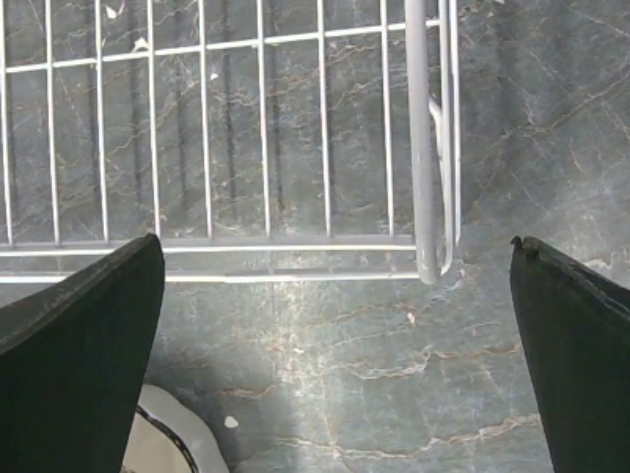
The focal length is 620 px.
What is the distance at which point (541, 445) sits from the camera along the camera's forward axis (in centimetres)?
28.4

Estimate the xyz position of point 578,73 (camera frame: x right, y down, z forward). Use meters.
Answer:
(0.116, -0.072, 0.260)

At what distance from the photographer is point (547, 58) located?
263 millimetres

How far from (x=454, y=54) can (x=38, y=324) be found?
8.96 inches

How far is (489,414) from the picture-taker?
289 mm

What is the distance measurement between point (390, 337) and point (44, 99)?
0.746 feet

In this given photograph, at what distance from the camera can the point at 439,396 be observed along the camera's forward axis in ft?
0.968

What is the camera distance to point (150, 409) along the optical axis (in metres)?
0.297

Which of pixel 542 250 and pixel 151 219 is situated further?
pixel 151 219

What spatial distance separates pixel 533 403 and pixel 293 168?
0.517ft

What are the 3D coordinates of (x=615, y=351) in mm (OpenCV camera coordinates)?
(46, 17, 93)

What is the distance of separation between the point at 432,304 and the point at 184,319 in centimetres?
13.0

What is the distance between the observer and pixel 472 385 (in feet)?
0.951

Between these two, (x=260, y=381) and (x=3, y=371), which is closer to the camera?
(x=3, y=371)

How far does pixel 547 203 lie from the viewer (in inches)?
10.65

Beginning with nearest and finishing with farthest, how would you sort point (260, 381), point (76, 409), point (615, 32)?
point (76, 409) < point (615, 32) < point (260, 381)

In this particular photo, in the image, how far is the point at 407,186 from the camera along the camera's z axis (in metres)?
0.288

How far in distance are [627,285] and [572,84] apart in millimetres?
92

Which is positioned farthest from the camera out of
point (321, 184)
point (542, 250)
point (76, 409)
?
point (321, 184)

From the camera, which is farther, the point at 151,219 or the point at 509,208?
the point at 151,219

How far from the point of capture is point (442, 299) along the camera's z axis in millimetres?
289

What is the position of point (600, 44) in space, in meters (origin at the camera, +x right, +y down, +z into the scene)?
(0.125, -0.084, 0.256)

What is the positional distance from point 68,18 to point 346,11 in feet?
0.512
